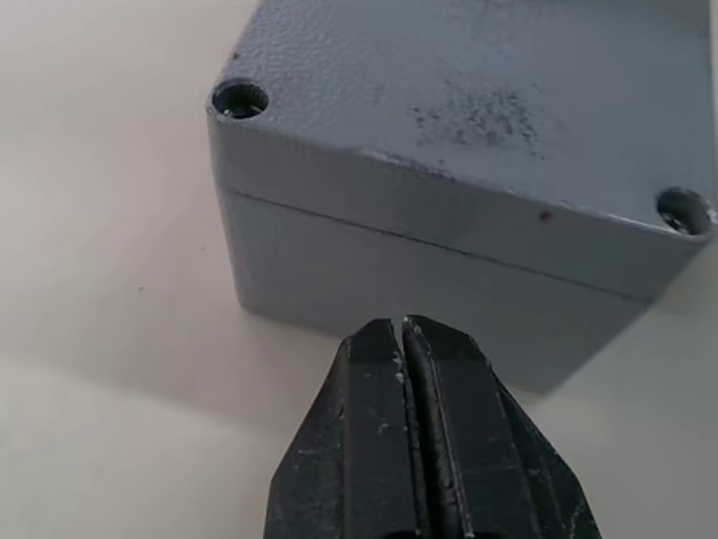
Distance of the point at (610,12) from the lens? 99 mm
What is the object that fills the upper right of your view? It is a grey enclosure box with a lid and round screw holes in its corners.
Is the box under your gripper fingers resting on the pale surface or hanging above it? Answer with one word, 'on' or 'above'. On
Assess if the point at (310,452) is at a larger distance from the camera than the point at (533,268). no
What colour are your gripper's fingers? Black
